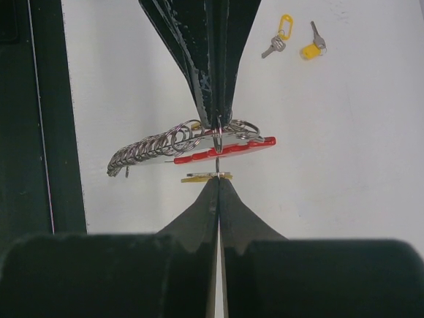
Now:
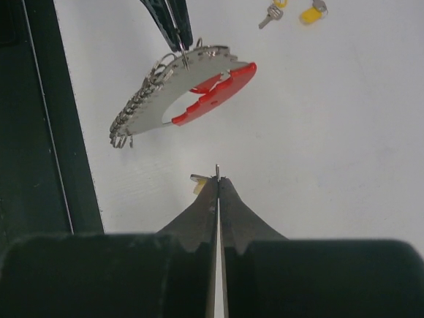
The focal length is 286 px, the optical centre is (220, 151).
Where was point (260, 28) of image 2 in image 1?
[263, 57]
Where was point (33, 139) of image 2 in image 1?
[23, 143]
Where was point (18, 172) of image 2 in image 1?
[4, 177]
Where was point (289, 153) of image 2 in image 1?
[276, 183]
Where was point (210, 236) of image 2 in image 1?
on the gripper
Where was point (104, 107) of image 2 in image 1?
[101, 118]
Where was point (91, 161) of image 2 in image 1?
[83, 172]
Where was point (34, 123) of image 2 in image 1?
[27, 127]
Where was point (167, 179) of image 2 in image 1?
[157, 197]
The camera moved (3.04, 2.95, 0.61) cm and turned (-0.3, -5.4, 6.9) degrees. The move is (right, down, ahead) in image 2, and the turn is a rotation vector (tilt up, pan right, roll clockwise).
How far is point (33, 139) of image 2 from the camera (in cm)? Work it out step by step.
Match in image 1: (23, 143)
Lens distortion: small
Without the rotation = (23, 143) rotated by (0.3, 5.4, -6.9) degrees = (61, 163)
Shift in x = 61 - 33 = 28 px
Pixels from centre = 61 - 220 = -159 px
Depth = (focal length * move right - pixels from centre * move ahead) / shift = (286 * 3.04 - (-159) * 0.61) / 28 = (869.44 - (-96.99)) / 28 = 966.43 / 28 = 34.5 cm
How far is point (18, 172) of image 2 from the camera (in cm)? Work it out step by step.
Match in image 1: (4, 177)
Lens distortion: small
Without the rotation = (4, 177) rotated by (0.3, 5.4, -6.9) degrees = (48, 197)
Shift in x = 48 - 18 = 30 px
Pixels from centre = 48 - 220 = -172 px
Depth = (focal length * move right - pixels from centre * move ahead) / shift = (286 * 3.04 - (-172) * 0.61) / 30 = (869.44 - (-104.92)) / 30 = 974.36 / 30 = 32.5 cm
